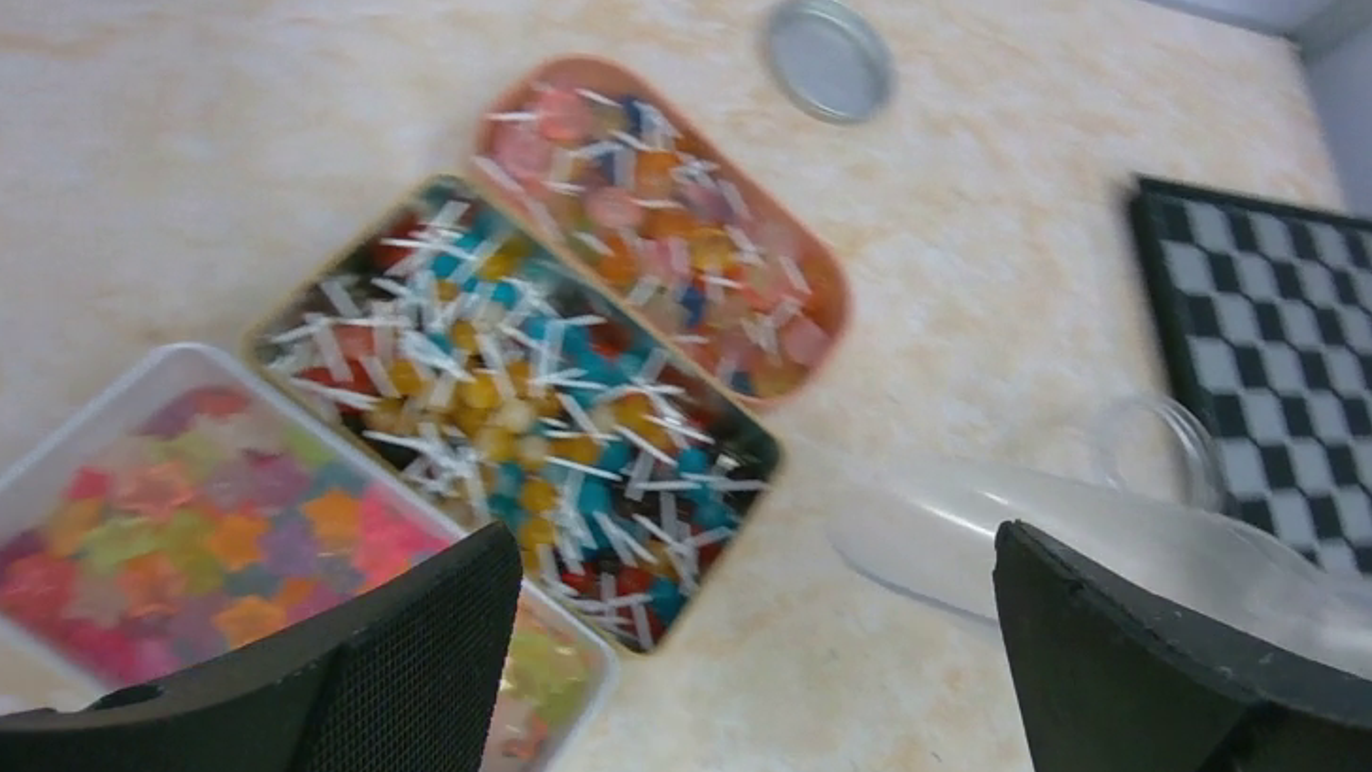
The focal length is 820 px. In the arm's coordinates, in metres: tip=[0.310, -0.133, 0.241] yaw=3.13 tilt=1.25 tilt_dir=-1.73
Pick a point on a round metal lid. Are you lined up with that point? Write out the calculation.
Round metal lid: pixel (829, 61)
Where the gripper would land, going straight down: (565, 640)
Error right in the image ≈ 0.138 m
Error up in the image ≈ 0.358 m
Image right, in the arm's axes = (cos(yaw), sin(yaw)) = (cos(3.13), sin(3.13)) = (-1.000, 0.012)
Image up, in the arm's axes = (-sin(yaw), cos(yaw)) = (-0.012, -1.000)
Move = error right * image right + error up * image up = 0.138 * (-1.000, 0.012) + 0.358 * (-0.012, -1.000) = (-0.142, -0.356) m
New position = tip + move = (0.310, -0.133) + (-0.142, -0.356) = (0.168, -0.489) m
Distance to move = sqrt((-0.142)^2 + (-0.356)^2) = 0.383 m
Lined up (within 0.02 m)? 0.383 >= 0.02, so no
